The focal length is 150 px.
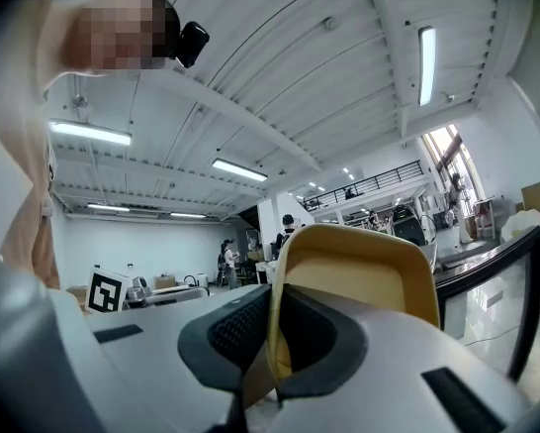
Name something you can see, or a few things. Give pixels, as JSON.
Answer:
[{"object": "container", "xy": [359, 277]}]

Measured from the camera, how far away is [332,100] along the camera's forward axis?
1627mm

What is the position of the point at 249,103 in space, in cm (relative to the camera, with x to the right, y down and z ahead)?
(-27.3, -142.9, 162.0)

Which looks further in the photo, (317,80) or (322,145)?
(322,145)

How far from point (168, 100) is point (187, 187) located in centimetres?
252.3

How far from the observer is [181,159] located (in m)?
2.471

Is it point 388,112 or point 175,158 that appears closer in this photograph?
point 388,112

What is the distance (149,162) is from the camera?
7.685ft

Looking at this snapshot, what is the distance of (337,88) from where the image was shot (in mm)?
1430

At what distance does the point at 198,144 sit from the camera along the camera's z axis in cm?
219.6

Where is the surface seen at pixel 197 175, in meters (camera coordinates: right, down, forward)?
(-1.641, -0.901, 3.136)

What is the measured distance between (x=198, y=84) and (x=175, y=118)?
63.5 cm

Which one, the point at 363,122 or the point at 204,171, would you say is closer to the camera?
the point at 363,122

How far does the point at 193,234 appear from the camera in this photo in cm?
539.6

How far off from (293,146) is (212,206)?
140.15 inches

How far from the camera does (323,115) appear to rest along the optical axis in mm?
1902

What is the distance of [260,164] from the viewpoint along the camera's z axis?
123.31 inches

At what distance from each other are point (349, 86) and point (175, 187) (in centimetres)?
411.4
